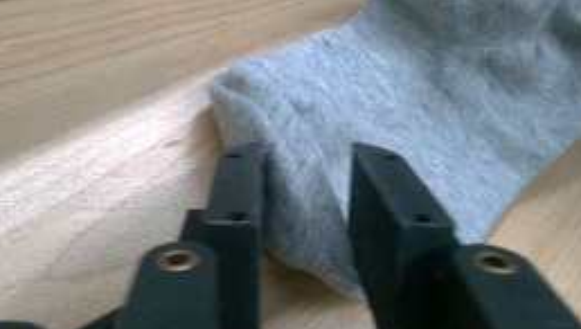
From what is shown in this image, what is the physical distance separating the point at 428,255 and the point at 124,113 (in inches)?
3.18

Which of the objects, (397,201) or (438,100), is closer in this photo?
(397,201)

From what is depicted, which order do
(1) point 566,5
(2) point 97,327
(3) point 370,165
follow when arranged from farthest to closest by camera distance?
1. (1) point 566,5
2. (3) point 370,165
3. (2) point 97,327

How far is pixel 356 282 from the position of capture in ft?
0.321

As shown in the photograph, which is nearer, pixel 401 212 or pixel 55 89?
pixel 401 212

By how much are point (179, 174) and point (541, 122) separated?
11.0 centimetres

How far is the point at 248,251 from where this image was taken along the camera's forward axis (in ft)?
0.241

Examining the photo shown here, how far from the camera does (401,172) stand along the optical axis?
0.089 m

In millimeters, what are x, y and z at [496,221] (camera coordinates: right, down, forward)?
(61, 17, 149)

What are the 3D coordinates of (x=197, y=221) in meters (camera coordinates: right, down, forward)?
(-0.016, 0.010, 0.081)

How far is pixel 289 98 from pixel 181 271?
0.064 m

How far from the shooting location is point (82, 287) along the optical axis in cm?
9.5

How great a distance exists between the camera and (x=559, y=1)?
148 mm

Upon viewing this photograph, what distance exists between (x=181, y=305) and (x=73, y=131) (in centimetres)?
6.8

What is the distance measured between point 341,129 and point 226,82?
0.032 meters

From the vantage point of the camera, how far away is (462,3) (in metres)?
0.146

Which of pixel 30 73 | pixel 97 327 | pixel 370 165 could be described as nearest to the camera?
pixel 97 327

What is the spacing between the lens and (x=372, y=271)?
0.085 m

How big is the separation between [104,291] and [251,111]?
0.158 feet

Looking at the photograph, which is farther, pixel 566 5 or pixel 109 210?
pixel 566 5

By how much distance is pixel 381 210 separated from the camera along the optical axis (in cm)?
8.1

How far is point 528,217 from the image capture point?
6.40 inches

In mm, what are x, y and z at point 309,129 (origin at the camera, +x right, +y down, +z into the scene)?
(4, -8, 117)
